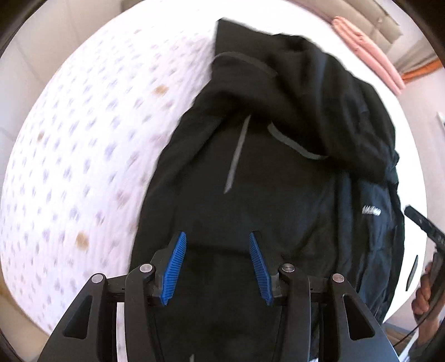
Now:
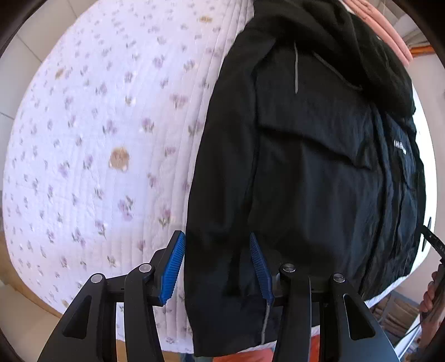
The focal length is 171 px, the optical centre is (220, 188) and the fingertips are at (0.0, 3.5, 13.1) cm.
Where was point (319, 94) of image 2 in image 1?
[257, 185]
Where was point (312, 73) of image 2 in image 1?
[256, 158]
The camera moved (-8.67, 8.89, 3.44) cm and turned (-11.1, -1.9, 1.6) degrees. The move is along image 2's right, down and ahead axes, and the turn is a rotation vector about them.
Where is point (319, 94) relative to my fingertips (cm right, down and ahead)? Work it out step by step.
Same point in image 1: (257, 185)
Lens distortion: too large to triangulate
Depth ≈ 19.3 cm
Right of the camera ≈ 14.6 cm
Down from the camera ≈ -13.8 cm
From the fingertips = (right, down, depth) - fingertips = (14.6, -13.8, 19.3) - (0.0, 3.5, 13.1) = (14.6, -17.3, 6.2) cm
Would closing now pinch that exact spot? no
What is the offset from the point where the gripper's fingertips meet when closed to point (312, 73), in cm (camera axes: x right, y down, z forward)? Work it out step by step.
Same point in image 1: (256, 158)
Lens distortion: too large to triangulate
Depth ≈ 19.5 cm
Right of the camera ≈ 14.5 cm
Down from the camera ≈ -18.1 cm
From the fingertips = (right, down, depth) - fingertips = (14.5, -18.1, 19.5) - (0.0, 3.5, 13.1) = (14.5, -21.6, 6.4) cm
Would closing now pinch that exact spot? no
